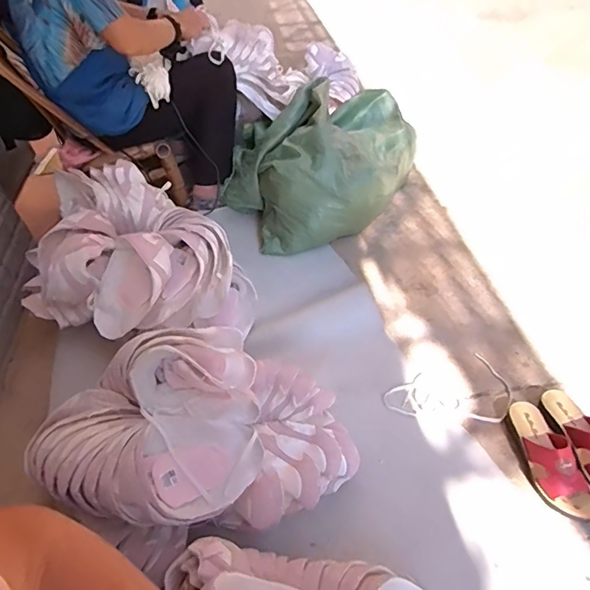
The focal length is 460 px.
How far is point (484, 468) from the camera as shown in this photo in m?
0.89

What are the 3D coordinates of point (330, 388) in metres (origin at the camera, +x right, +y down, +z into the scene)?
(0.078, 0.210, 1.033)

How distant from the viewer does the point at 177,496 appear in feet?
2.30

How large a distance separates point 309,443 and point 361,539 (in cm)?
18.8

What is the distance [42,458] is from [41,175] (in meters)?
1.38

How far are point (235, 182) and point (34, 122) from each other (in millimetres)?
601

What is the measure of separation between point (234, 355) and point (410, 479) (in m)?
0.41

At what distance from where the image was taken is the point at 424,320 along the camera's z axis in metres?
1.16

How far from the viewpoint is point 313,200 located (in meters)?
1.24

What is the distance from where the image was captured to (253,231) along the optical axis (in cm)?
143.5

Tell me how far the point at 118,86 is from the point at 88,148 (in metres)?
0.20

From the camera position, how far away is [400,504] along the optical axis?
2.705 feet

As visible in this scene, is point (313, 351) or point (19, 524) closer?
point (19, 524)

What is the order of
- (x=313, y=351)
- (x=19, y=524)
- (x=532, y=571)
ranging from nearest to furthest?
(x=19, y=524) < (x=532, y=571) < (x=313, y=351)

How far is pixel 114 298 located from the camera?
38.28 inches

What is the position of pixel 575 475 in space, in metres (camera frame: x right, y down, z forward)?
(0.488, 0.315, 0.807)

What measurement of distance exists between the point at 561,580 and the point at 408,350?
51.2 centimetres

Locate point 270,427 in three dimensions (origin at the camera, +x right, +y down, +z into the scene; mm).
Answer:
(-44, 237, 820)

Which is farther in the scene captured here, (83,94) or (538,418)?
(83,94)

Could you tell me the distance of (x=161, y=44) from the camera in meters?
1.19

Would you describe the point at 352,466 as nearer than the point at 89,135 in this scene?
Yes

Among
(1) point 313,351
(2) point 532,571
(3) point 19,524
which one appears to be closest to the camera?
(3) point 19,524

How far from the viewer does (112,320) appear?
37.93 inches
